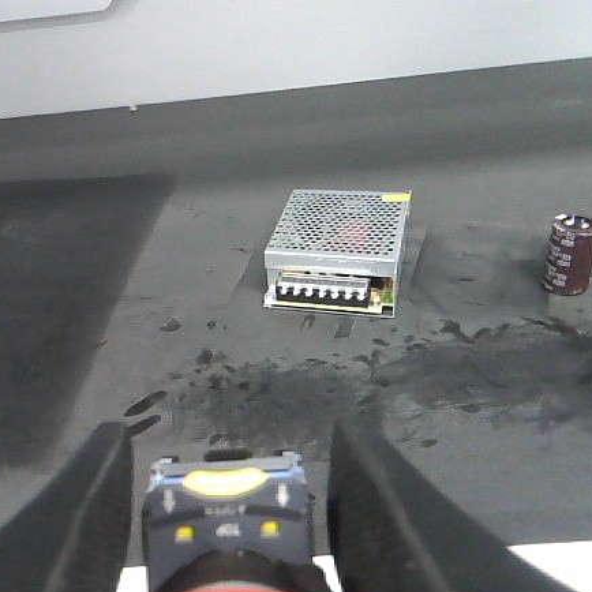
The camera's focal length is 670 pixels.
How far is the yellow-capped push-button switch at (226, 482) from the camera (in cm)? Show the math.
True span ≈ 1.3 cm
Edges: (183, 485), (266, 480)
Apparent span = sqrt((266 - 183)^2 + (485 - 480)^2) = 83 px
Distance from the camera = focal length * true span / apparent span = 670 * 1.3 / 83 = 10.5 cm
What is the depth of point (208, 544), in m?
0.101
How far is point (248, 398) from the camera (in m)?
0.433
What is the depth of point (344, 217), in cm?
54.2
